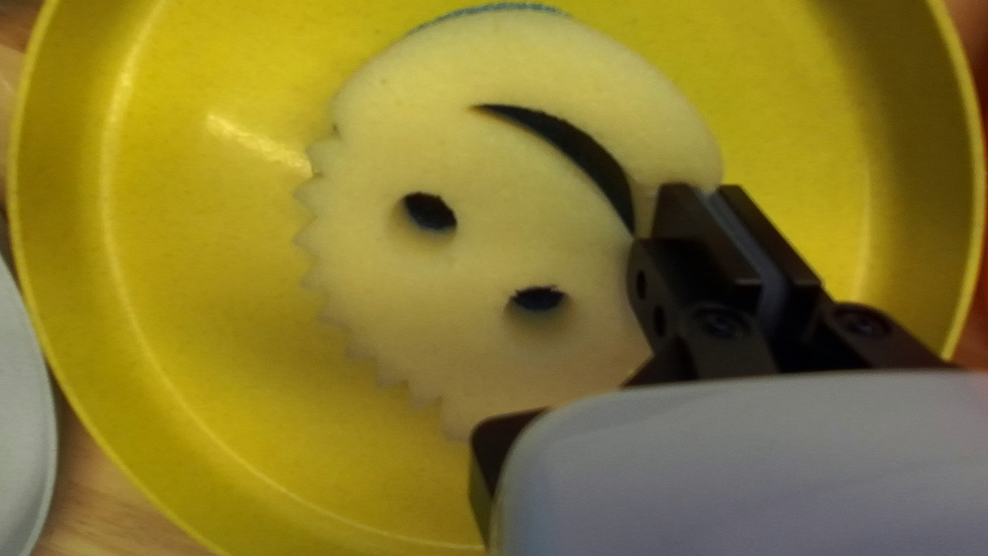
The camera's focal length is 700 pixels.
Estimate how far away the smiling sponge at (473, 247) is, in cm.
17.6
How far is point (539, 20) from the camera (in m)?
0.142
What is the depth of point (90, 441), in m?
0.242
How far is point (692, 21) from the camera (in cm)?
17.9
